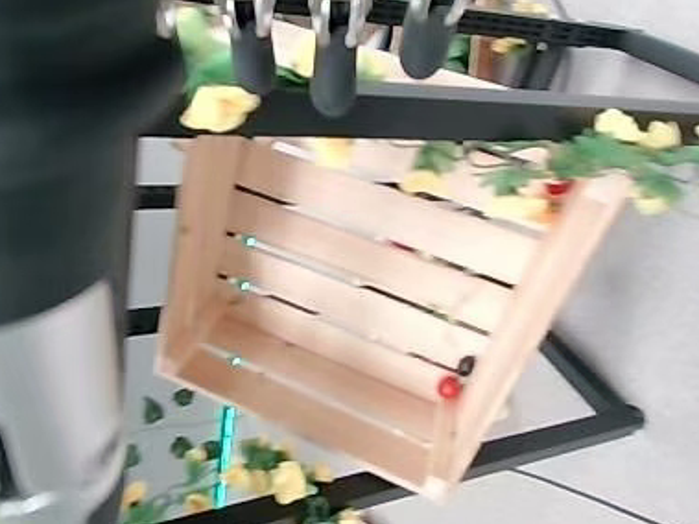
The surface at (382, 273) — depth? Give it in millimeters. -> 769 mm
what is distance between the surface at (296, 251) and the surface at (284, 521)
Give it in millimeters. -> 323 mm
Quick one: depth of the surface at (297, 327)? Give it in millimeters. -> 803 mm
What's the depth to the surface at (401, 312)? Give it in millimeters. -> 776 mm
